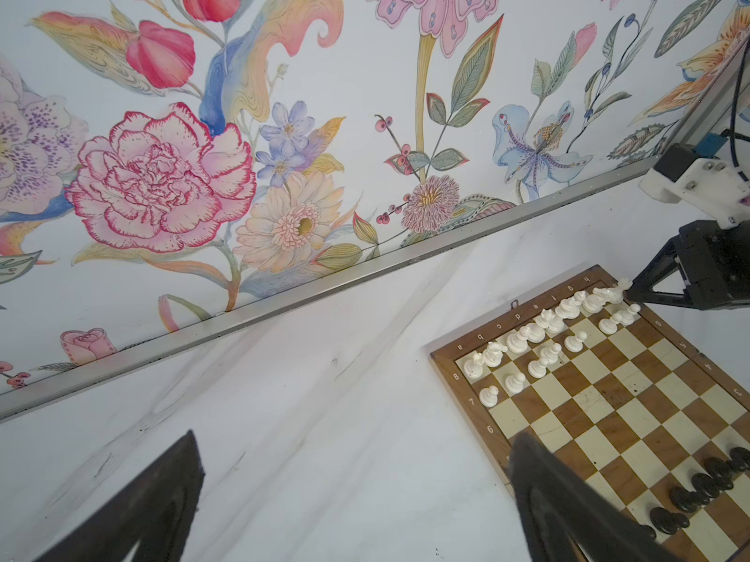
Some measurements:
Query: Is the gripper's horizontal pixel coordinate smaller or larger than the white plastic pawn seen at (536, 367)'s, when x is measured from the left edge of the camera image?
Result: smaller
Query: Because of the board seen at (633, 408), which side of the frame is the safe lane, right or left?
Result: left
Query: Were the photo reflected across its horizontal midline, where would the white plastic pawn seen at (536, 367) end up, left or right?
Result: right
